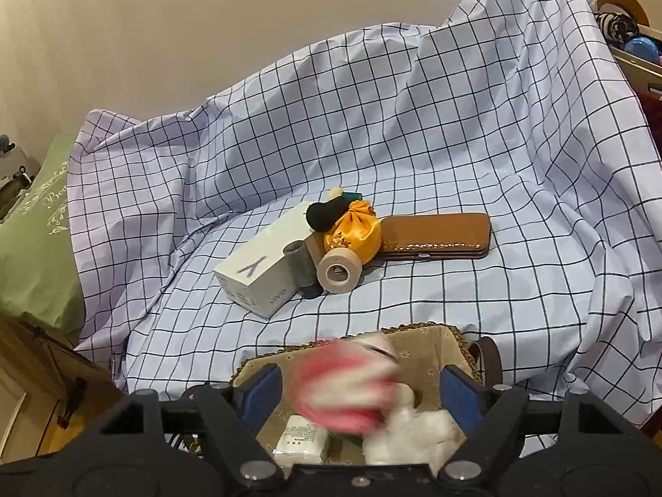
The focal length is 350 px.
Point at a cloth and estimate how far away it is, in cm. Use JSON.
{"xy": [508, 112], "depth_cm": 49.9}
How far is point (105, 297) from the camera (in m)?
0.466
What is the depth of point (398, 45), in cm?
50.9
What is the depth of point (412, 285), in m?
0.382
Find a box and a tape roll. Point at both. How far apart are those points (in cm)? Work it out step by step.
Box: pixel (256, 279), depth: about 39.3 cm
Tape roll: pixel (339, 269), depth: about 41.4 cm
Gap across the image: about 9.7 cm
Depth gap = 41.4 - 39.3 = 2.1 cm
Total distance = sqrt(gap across the image^2 + depth gap^2) = sqrt(9.7^2 + 2.1^2) = 9.9 cm
